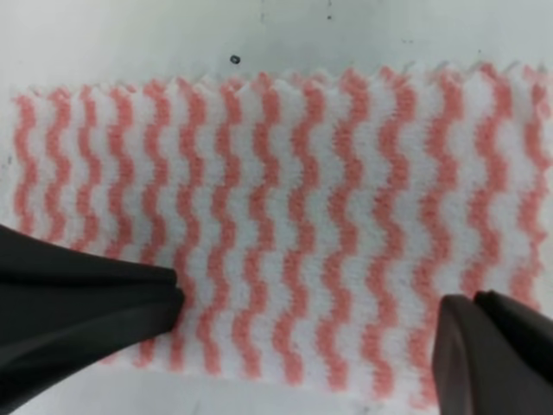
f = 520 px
- depth from camera for pixel (233, 310)
Give it in metres.
= 0.180
- How far away does pixel (355, 330) sit from the point where this was shot? Give it in metres.
= 0.171
- In this picture, how far from the camera is pixel (262, 29)? Give it in metres.
= 0.188
- Is pixel (258, 352) more than 0.14m from where the picture was taken? (Y/N)
= Y
- What distance separates pixel (59, 231) from the camera? Give it in metres.
= 0.200
